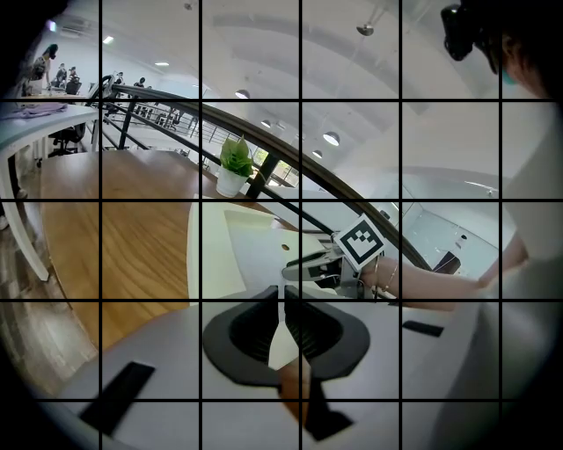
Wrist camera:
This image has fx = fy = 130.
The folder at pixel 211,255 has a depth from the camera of one hundred sixty-four millimetres.
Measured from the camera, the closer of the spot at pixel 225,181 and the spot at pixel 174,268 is the spot at pixel 174,268.
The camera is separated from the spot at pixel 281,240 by four hundred sixteen millimetres.
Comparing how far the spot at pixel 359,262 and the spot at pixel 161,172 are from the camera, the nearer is the spot at pixel 359,262.
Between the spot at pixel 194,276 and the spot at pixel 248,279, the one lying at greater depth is the spot at pixel 248,279.
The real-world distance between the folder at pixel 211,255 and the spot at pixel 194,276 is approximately thirty-nine millimetres.
